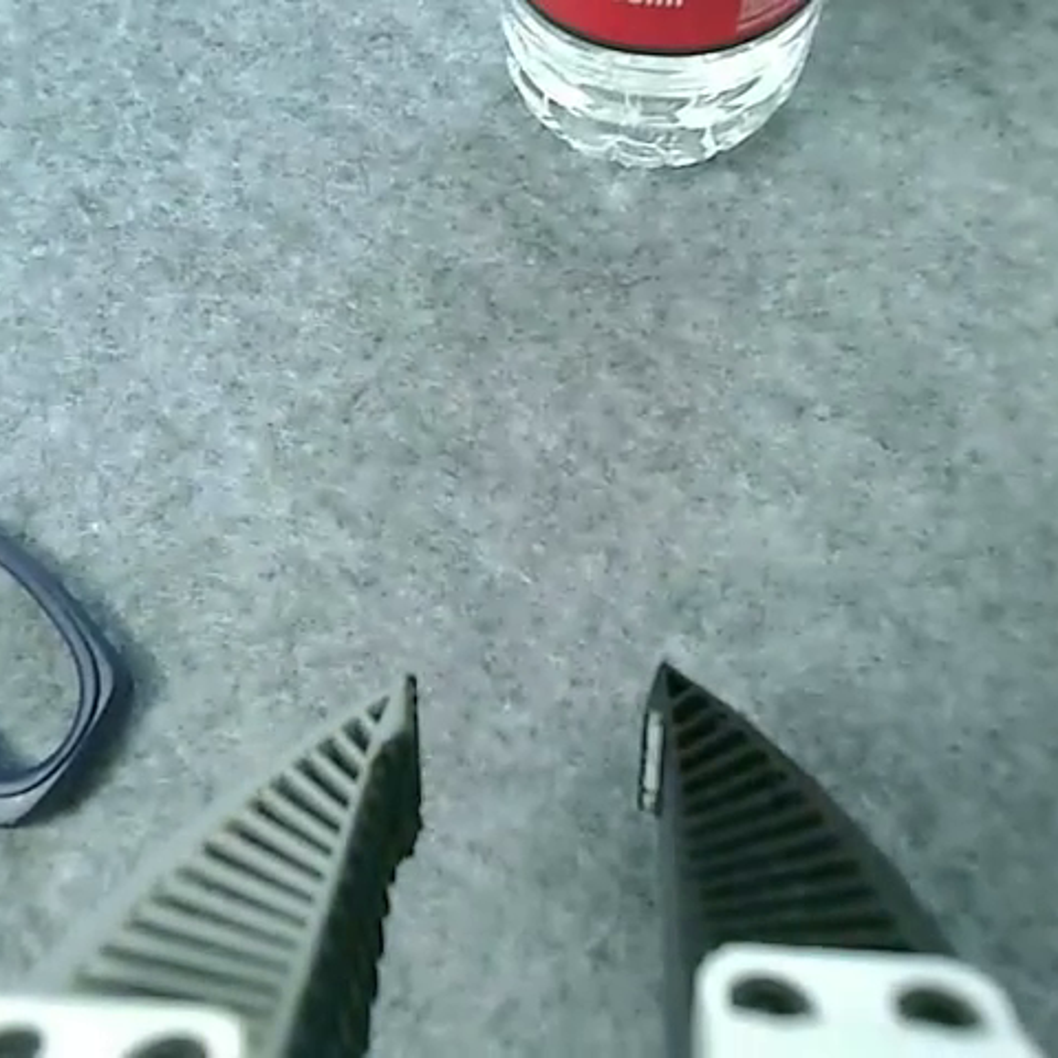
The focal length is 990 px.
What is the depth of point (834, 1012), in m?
0.071
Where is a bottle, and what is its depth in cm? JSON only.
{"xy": [655, 67], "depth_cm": 16.6}
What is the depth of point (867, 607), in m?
0.167
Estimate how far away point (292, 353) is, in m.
0.187
